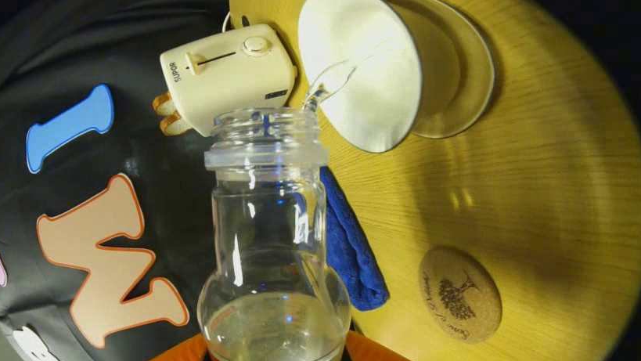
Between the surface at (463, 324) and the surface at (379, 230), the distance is 14.1 cm.
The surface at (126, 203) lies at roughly 37.3 cm from the camera.
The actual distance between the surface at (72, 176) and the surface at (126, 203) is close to 16.6 cm.
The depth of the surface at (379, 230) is 25.9 cm.
